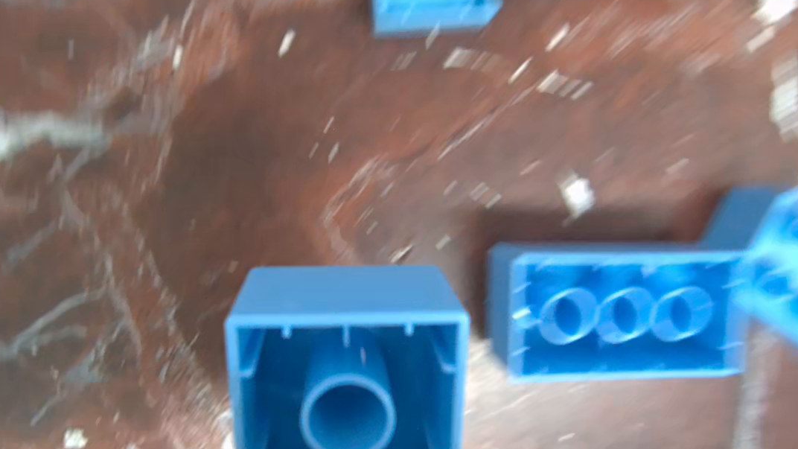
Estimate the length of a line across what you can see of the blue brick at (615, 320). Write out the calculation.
Real size ≈ 3.4 cm
Endpoints: (615, 245), (615, 378)
Size in the image = 378 - 245 = 133 px
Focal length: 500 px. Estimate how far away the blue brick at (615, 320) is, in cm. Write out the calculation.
Depth = focal length · real size / size in the image = 500 · 3.4 / 133 = 12.8 cm
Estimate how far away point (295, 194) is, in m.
0.147
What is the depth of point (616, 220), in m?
0.156
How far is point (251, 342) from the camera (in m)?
0.068
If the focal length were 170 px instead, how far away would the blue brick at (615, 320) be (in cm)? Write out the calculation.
Depth = focal length · real size / size in the image = 170 · 3.4 / 133 = 4.3 cm
